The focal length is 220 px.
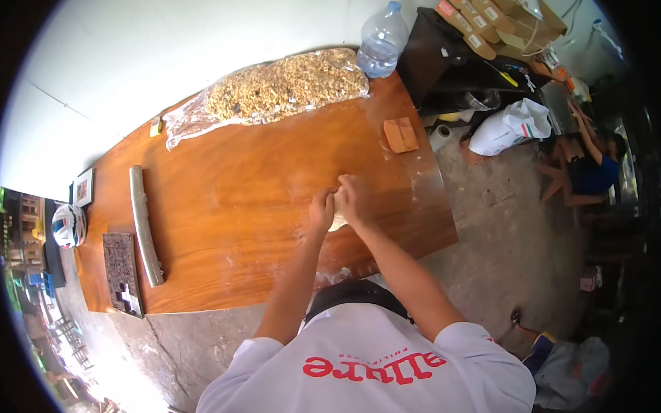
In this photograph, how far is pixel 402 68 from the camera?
0.870m

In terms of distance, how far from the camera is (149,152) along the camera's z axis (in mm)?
714

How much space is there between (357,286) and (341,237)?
0.186m

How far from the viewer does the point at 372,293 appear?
0.548m

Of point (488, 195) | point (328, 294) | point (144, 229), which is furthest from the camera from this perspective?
point (488, 195)

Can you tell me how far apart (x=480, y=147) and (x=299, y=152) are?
5.141 feet

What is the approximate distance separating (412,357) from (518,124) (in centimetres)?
158.6

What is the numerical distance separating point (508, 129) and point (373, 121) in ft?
3.701

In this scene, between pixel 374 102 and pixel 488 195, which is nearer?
pixel 374 102

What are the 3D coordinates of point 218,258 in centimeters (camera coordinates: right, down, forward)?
(-40.2, 18.8, 69.0)

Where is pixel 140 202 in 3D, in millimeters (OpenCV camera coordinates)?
(-776, -15, 631)

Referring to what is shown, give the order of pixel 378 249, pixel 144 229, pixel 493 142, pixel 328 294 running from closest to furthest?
pixel 378 249
pixel 328 294
pixel 144 229
pixel 493 142

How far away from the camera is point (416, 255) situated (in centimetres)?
72.3

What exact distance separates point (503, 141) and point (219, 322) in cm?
260.1

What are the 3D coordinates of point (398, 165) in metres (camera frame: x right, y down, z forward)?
(0.241, -0.147, 0.740)

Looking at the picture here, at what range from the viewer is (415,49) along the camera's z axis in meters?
0.706

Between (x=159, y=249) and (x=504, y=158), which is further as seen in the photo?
(x=504, y=158)

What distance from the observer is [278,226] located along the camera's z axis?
0.713m

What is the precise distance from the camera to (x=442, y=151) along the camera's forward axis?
5.070 feet

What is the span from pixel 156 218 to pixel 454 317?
3.292 ft

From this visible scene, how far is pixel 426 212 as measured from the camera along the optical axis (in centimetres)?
72.0

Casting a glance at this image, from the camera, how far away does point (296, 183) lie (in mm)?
725

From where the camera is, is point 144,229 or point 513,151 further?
point 513,151
